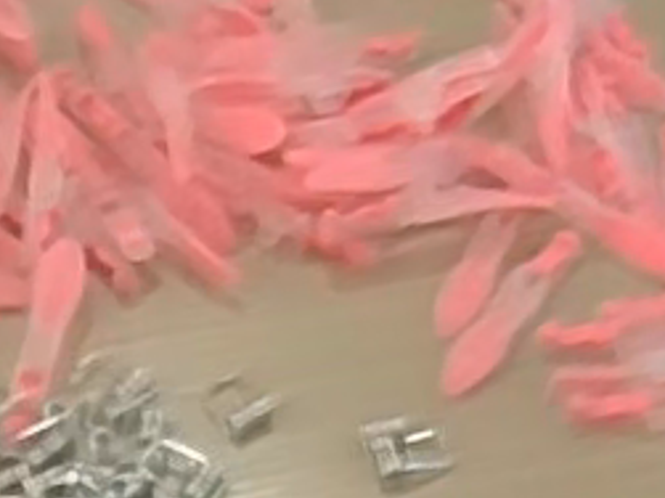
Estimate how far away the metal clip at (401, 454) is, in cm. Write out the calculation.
Edges: (371, 461), (444, 437)
Actual size ≈ 2.3 cm
Size in the image = √((444 - 371)² + (461 - 437)²) = 77 px
Focal length ≈ 1570 px
Distance from the camera = focal length × actual size / size in the image = 1570 × 2.3 / 77 = 46.9 cm
